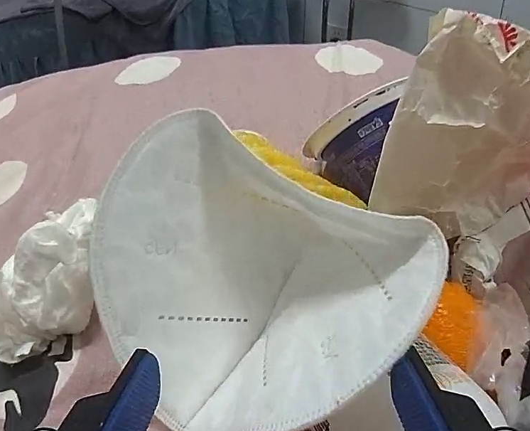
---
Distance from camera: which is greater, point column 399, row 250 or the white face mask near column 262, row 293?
white face mask near column 262, row 293
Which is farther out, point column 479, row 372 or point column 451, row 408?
point column 479, row 372
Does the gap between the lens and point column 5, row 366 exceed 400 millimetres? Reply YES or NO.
NO.
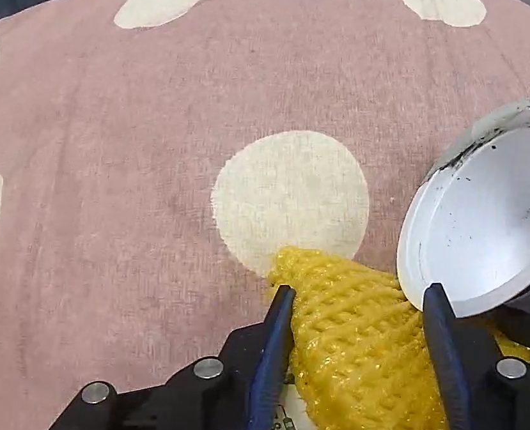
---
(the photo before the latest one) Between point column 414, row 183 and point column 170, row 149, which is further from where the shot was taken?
point column 414, row 183
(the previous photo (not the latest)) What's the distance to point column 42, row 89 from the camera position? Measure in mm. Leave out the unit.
431
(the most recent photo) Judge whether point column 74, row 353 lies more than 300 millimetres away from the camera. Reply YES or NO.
NO.
